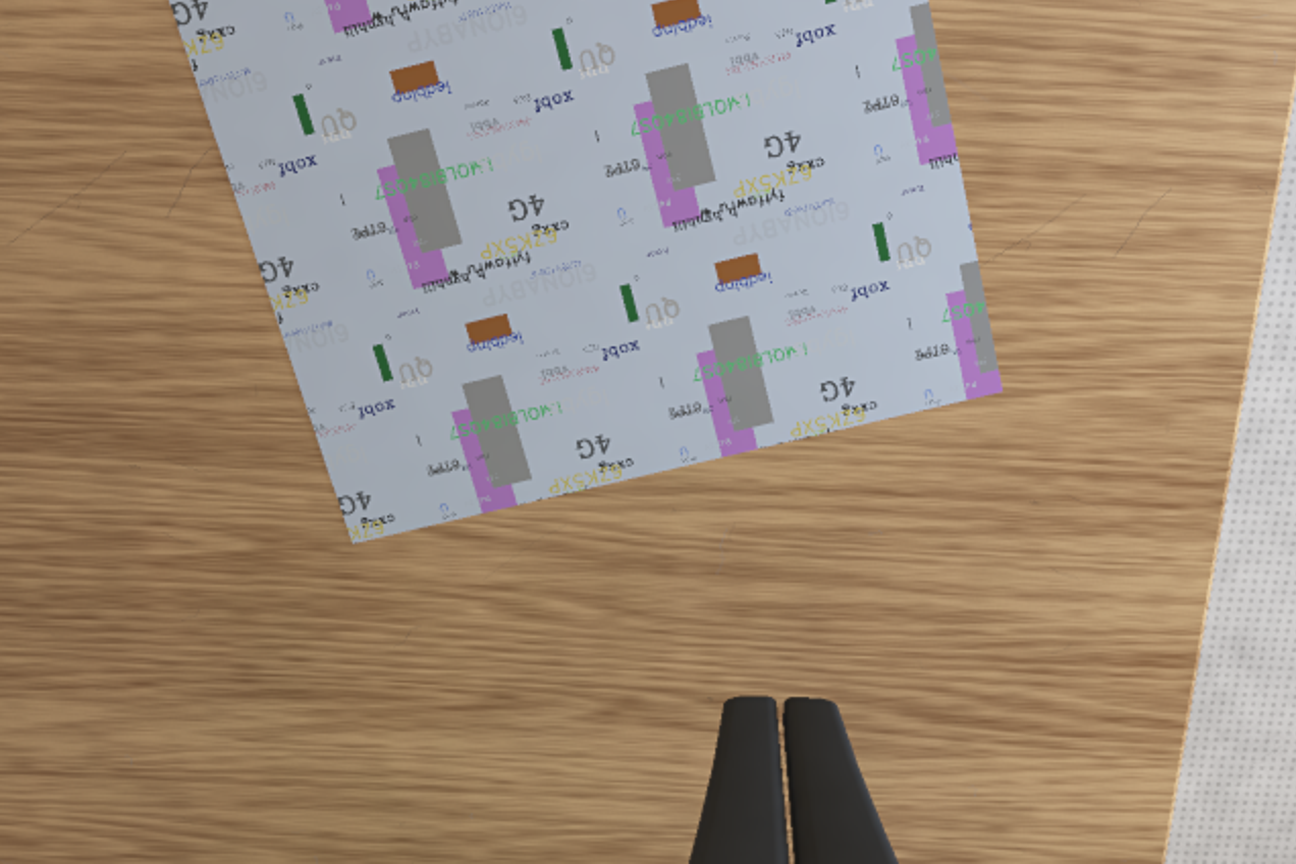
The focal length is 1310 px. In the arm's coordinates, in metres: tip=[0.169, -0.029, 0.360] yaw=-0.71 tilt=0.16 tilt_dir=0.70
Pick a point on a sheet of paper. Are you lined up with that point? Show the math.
Sheet of paper: pixel (565, 109)
Going straight down, the gripper lands at: (697, 206)
Offset right in the picture ≈ -0.040 m
Offset up in the picture ≈ 0.028 m
Picture right, in the arm's axes = (cos(yaw), sin(yaw)) = (cos(-0.71), sin(-0.71)) = (0.758, -0.652)
Picture up, in the arm's axes = (-sin(yaw), cos(yaw)) = (0.652, 0.758)
Move = offset right × picture right + offset up × picture up = -0.040 × (0.758, -0.652) + 0.028 × (0.652, 0.758) = (-0.012, 0.047) m
New position = tip + move = (0.169, -0.029) + (-0.012, 0.047) = (0.157, 0.018) m
Distance to move = √((-0.012)² + 0.047²) = 0.049 m
Lined up (within 0.02 m)? 0.049 ≥ 0.02, so no
